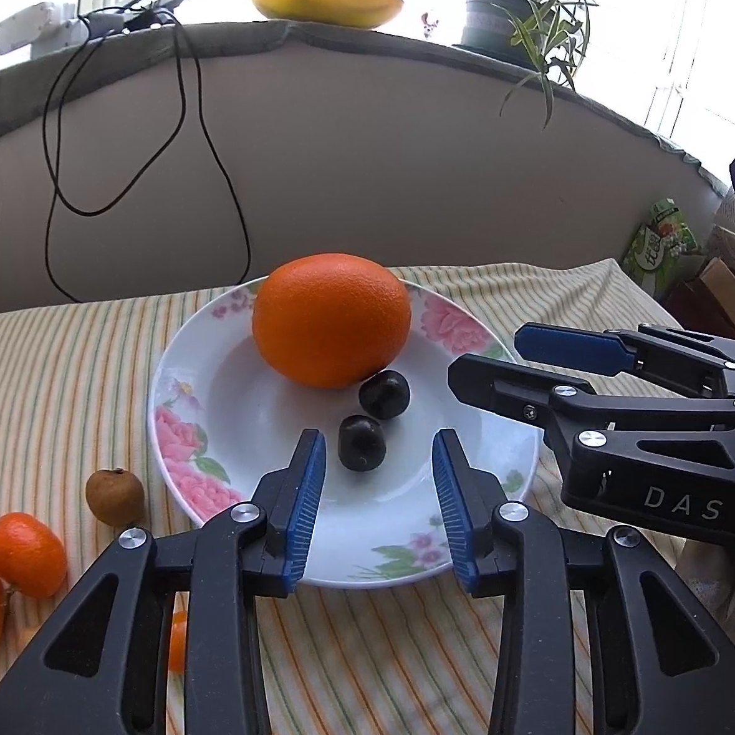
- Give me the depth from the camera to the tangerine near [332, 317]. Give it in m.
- 0.16 m
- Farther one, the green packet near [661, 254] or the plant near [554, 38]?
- The green packet
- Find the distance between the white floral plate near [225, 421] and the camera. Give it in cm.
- 16 cm
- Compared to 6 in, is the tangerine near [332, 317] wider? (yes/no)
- No
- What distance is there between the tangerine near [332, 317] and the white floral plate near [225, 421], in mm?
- 68 mm
